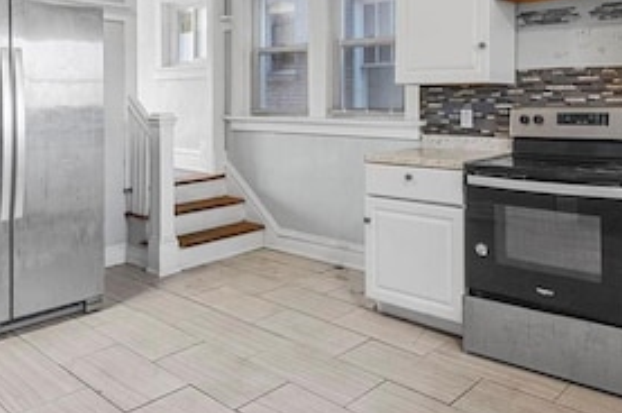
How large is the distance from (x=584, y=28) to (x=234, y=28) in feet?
9.35

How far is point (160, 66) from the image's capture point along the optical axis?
613 centimetres

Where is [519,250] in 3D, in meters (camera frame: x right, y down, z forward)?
(0.93, 0.17, 2.69)

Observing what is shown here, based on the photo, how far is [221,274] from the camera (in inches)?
162

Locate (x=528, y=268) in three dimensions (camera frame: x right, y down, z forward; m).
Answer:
(0.95, 0.25, 2.67)

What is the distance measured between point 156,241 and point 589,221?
2.74 meters

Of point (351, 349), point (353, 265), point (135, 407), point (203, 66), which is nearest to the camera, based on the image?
point (135, 407)

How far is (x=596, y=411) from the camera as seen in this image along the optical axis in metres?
2.43

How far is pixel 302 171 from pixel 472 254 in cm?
190

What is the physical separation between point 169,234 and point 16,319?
1.13 m

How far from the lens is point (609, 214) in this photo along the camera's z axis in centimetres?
236

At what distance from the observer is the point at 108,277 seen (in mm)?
4121

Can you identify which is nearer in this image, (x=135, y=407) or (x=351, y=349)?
(x=135, y=407)

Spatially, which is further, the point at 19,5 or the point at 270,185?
the point at 270,185

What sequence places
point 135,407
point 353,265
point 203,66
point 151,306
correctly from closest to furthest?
point 135,407 → point 151,306 → point 353,265 → point 203,66

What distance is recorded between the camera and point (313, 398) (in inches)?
100

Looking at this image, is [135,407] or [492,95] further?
[492,95]

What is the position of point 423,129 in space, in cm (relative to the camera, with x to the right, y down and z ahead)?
(71, -51, 370)

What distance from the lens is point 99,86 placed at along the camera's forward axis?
327cm

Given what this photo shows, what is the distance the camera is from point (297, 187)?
14.9 feet

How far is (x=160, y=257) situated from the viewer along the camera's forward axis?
408cm

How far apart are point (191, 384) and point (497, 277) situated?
1421 mm

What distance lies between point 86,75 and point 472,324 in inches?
94.6
